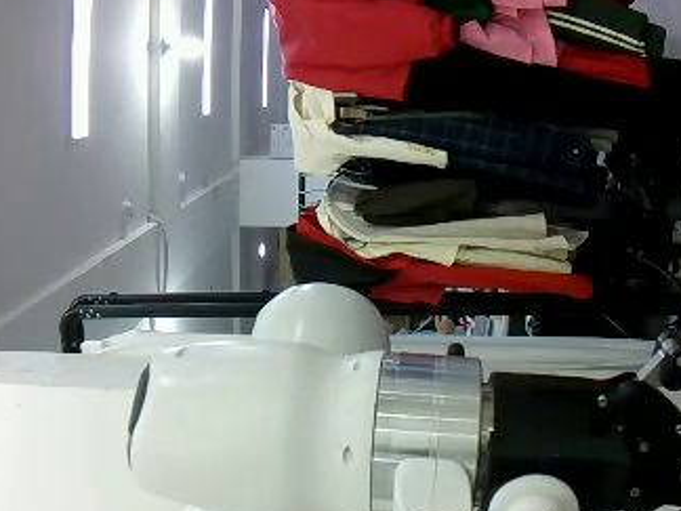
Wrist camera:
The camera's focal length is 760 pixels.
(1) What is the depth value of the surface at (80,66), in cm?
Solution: roughly 307.3 centimetres
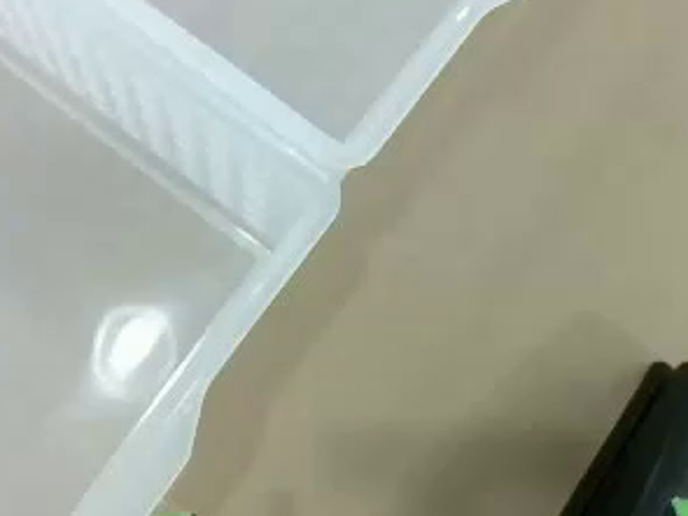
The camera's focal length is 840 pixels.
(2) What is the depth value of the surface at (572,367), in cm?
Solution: roughly 26.5 centimetres
